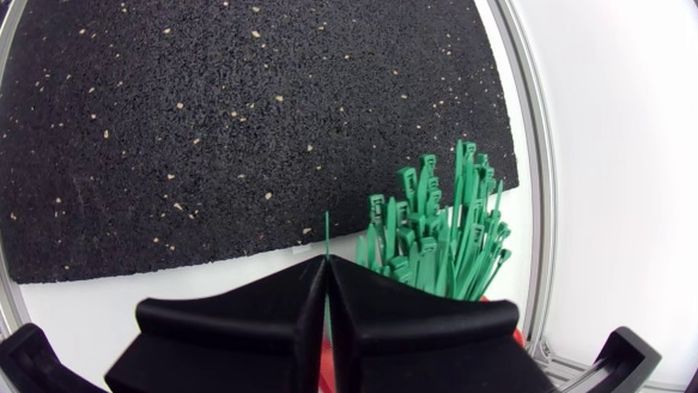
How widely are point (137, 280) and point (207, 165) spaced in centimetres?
10.3

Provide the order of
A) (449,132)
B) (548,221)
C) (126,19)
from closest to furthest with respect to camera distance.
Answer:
(126,19) → (449,132) → (548,221)

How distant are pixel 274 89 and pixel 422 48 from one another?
16.8 cm

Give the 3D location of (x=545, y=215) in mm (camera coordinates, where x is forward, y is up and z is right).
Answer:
(370, -33, 330)

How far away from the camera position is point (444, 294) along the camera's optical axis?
0.516ft

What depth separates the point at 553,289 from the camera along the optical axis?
1.267 feet

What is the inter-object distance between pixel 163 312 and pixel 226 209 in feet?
0.479

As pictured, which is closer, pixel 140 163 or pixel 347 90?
pixel 140 163

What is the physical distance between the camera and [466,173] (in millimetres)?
150

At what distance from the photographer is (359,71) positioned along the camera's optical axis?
0.712 ft

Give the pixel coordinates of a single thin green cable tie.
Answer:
[327,233]

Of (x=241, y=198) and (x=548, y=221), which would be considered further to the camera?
(x=548, y=221)

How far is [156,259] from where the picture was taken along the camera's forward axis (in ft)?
0.486

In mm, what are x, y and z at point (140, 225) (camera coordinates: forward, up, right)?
(143, -21, -139)

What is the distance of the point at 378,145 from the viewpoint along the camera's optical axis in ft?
0.740

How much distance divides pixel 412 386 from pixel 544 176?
1.506ft

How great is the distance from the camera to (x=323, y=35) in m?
0.202

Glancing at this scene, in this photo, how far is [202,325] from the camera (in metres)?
0.036
